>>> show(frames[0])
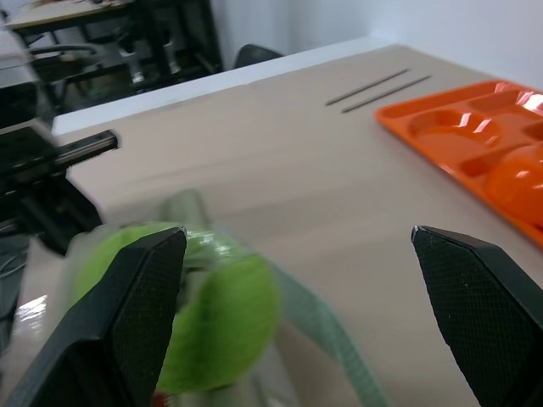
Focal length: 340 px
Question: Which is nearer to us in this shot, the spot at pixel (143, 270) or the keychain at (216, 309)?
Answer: The spot at pixel (143, 270)

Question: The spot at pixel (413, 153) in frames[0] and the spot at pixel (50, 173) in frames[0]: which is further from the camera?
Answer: The spot at pixel (413, 153) in frames[0]

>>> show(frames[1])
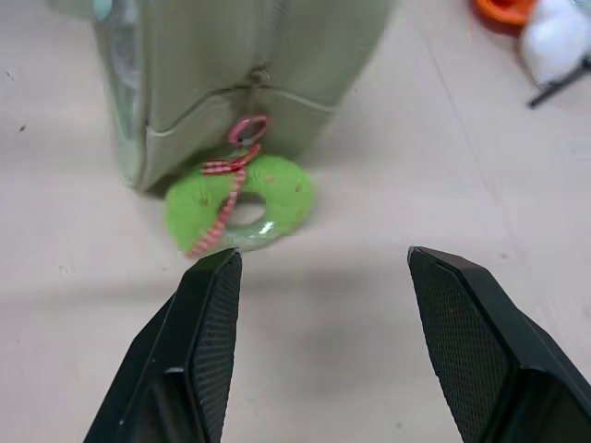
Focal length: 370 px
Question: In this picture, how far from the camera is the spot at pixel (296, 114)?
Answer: About 17.4 centimeters

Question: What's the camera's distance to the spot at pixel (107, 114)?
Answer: About 20.3 centimeters

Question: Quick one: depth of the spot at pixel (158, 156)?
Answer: About 16.3 centimeters

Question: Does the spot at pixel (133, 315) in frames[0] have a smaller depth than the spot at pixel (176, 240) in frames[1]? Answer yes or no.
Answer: Yes

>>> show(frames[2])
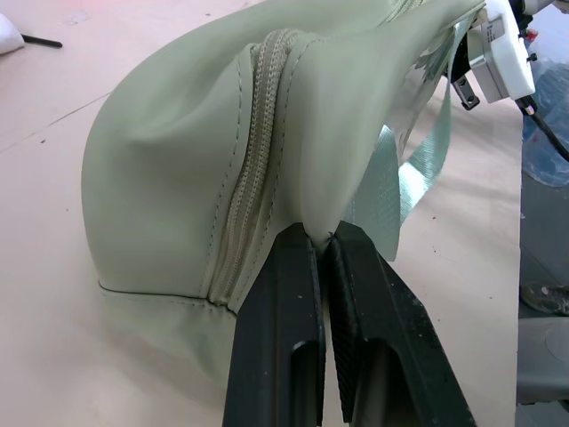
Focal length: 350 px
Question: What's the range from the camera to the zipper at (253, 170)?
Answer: About 9.5 centimeters

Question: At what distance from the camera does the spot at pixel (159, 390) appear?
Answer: About 16.6 centimeters

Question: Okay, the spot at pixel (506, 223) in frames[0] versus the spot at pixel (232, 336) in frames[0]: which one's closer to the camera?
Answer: The spot at pixel (232, 336) in frames[0]

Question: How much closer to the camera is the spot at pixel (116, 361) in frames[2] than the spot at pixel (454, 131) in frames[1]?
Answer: 13.1 centimeters

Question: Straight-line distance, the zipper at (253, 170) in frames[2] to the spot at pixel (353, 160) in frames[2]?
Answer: About 2.8 centimeters

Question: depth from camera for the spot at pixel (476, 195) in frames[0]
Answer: About 34.3 centimeters

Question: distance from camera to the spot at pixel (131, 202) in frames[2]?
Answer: About 10.6 centimeters

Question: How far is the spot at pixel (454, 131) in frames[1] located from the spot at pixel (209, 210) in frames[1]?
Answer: About 22.3 centimeters

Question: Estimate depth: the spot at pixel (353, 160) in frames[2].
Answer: About 8.3 centimeters

